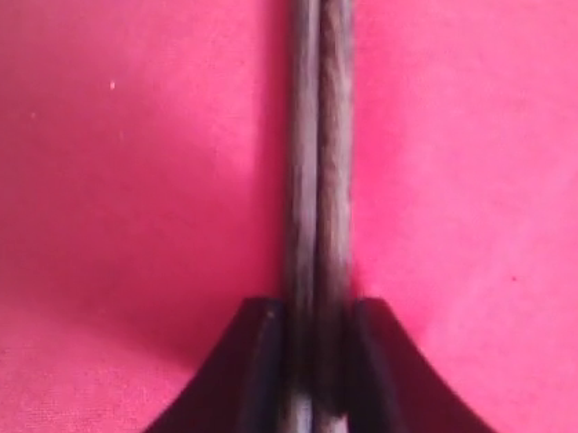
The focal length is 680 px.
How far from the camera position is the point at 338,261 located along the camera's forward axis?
0.385ft

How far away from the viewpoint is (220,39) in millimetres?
113

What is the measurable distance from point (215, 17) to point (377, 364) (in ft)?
0.202

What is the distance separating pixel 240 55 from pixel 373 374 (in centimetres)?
5.6

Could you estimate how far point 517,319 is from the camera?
4.86 inches

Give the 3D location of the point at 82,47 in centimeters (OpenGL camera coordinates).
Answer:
(-3.4, 2.8, -11.3)

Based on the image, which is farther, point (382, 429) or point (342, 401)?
point (342, 401)

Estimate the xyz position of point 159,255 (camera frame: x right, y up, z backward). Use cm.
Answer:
(-2.3, -0.7, -12.1)

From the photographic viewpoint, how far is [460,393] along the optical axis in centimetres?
12.6

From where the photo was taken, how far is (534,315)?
4.85 inches

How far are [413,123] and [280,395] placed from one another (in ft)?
0.169

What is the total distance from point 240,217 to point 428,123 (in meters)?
0.036

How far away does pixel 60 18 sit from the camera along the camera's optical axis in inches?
4.41

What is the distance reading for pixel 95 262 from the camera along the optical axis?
12.1 centimetres

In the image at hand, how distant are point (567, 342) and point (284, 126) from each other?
64 mm

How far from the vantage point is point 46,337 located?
0.124 m

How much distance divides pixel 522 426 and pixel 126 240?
79mm

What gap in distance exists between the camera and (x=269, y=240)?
0.393ft

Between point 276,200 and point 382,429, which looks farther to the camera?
point 276,200

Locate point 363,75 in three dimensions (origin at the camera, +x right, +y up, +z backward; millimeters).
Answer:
(13, 24, -114)
